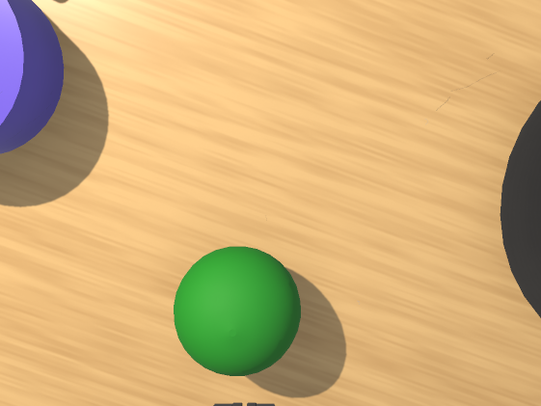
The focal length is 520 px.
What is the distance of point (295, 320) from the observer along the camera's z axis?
26.7cm

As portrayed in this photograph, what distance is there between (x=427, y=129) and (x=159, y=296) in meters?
0.189

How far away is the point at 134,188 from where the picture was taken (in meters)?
0.309

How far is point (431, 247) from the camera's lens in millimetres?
311

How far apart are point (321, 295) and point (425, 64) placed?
0.492 ft

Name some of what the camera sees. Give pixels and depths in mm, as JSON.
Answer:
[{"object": "ball", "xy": [236, 311], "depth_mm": 248}]

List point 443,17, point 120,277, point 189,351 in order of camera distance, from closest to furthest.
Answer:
point 189,351
point 443,17
point 120,277

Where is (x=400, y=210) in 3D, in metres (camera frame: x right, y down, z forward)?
(0.078, 0.005, 0.309)

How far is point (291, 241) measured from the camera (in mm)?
312

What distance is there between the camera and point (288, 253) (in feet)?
1.025

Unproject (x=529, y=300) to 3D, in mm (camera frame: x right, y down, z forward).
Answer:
(150, 56, 298)

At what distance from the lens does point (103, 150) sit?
30.6cm

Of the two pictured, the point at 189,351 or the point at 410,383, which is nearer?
the point at 189,351

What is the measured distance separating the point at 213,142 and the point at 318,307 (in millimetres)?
118

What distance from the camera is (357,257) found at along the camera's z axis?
0.312 metres

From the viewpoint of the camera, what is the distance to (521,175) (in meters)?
0.291

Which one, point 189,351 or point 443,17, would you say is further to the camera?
point 443,17

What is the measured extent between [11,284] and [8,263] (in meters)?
0.012
